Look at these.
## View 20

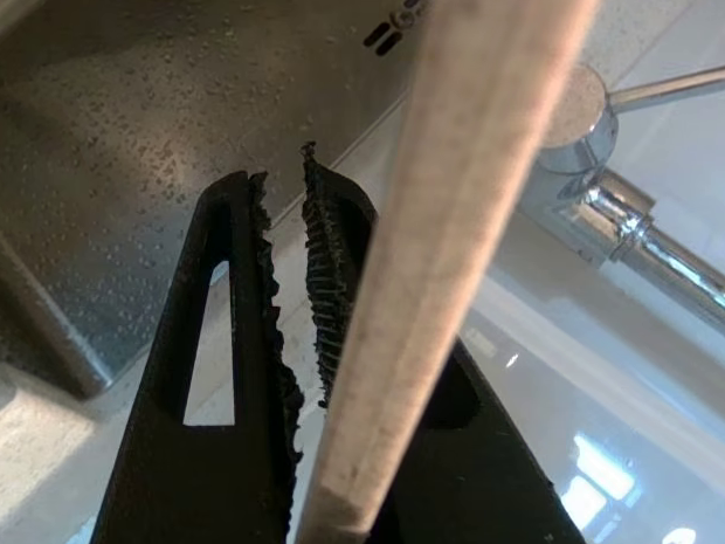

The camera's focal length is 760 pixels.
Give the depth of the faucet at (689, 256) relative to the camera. ~40.8cm.
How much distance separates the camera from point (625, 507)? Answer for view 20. ~43.1cm.
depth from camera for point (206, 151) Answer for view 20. ~37.7cm.
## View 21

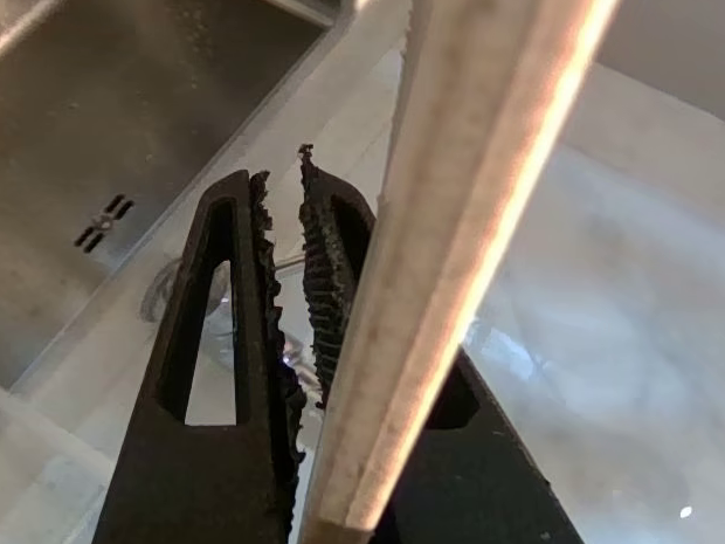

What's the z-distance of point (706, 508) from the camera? ~56.7cm.
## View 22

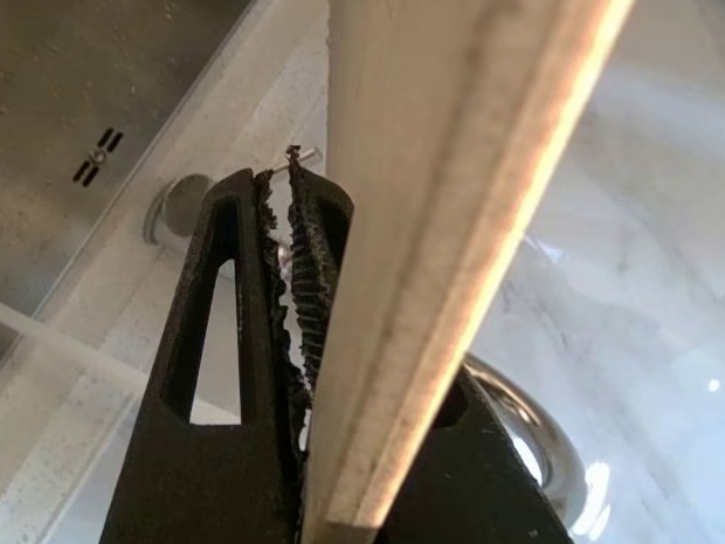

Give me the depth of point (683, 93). ~67.8cm.
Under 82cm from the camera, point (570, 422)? Yes.
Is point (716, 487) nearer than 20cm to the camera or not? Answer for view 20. No.
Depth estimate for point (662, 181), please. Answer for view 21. ~68.4cm.
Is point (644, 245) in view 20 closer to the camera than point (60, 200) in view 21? Yes.
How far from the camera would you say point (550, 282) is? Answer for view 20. ~45.7cm.
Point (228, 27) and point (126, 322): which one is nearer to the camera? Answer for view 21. Point (126, 322).
